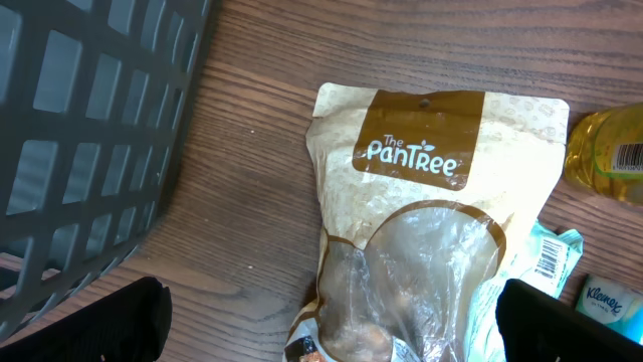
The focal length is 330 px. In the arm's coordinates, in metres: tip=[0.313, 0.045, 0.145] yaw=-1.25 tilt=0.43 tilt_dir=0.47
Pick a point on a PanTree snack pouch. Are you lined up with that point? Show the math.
PanTree snack pouch: pixel (438, 162)
Spot straight below the gripper: (332, 229)
Offset right in the image ≈ 0.062 m
Offset up in the image ≈ 0.043 m
Image right, in the arm's axes = (cos(yaw), sin(yaw)) = (cos(-1.25), sin(-1.25)) = (0.315, -0.949)
Image up, in the arm's axes = (-sin(yaw), cos(yaw)) = (0.949, 0.315)
Move = offset right × image right + offset up × image up = 0.062 × (0.315, -0.949) + 0.043 × (0.949, 0.315) = (0.060, -0.045) m
Goal = tip + move = (0.313, 0.045) + (0.060, -0.045) = (0.373, 0.000) m
Distance to move = √(0.060² + (-0.045)²) = 0.075 m
Lined up (within 0.02 m)? 0.075 ≥ 0.02, so no
